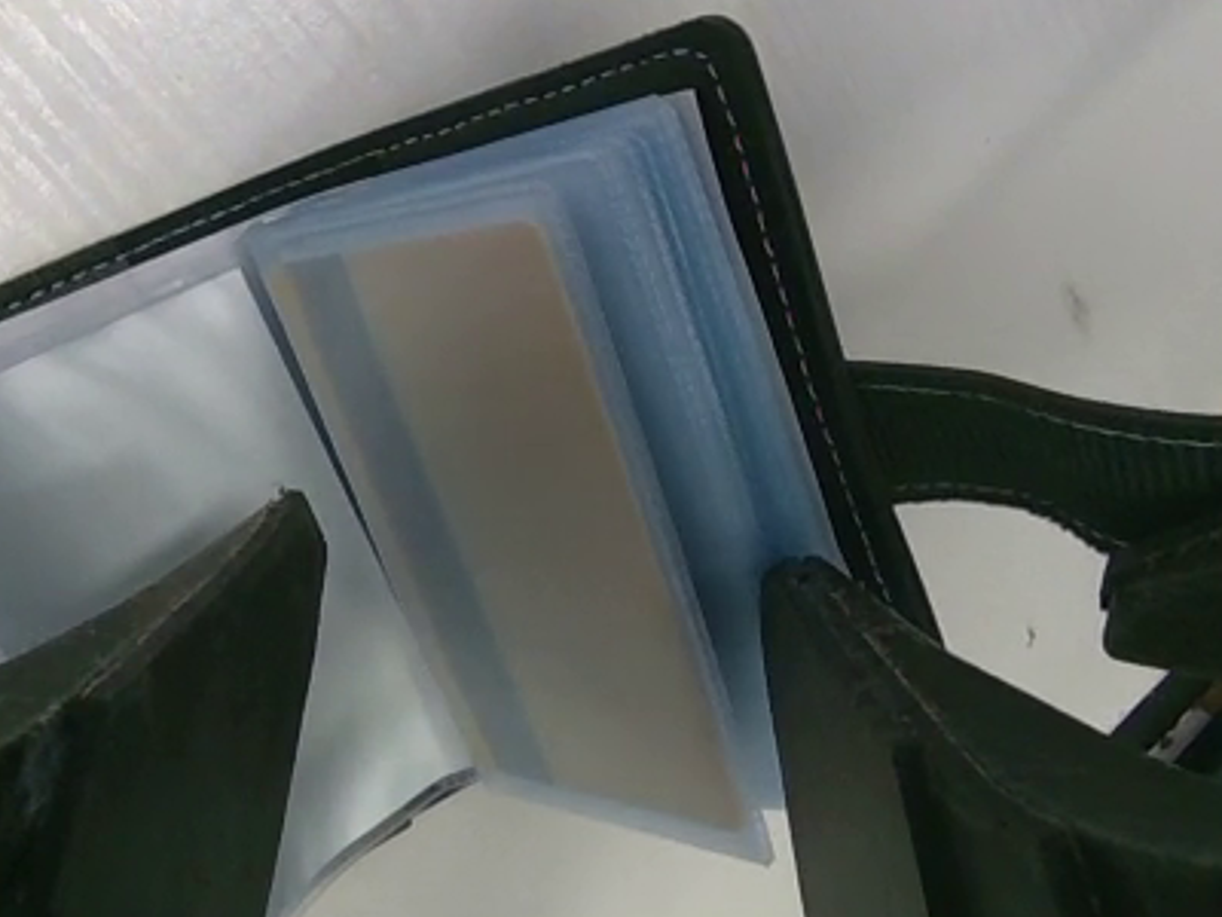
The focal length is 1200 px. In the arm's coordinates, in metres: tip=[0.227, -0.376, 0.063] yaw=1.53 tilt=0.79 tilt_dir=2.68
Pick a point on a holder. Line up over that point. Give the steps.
Holder: pixel (90, 435)
Where the gripper would land: (518, 572)
Gap right in the picture ≈ -0.051 m
Gap up in the picture ≈ 0.017 m
Picture right, in the arm's axes = (cos(yaw), sin(yaw)) = (cos(1.53), sin(1.53)) = (0.041, 0.999)
Picture up, in the arm's axes = (-sin(yaw), cos(yaw)) = (-0.999, 0.041)
Move = gap right × picture right + gap up × picture up = -0.051 × (0.041, 0.999) + 0.017 × (-0.999, 0.041) = (-0.019, -0.050) m
Target = tip + move = (0.227, -0.376) + (-0.019, -0.050) = (0.208, -0.426) m
Length of the move = √((-0.019)² + (-0.050)²) = 0.053 m
Already lined up (within 0.02 m)? 0.053 ≥ 0.02, so no
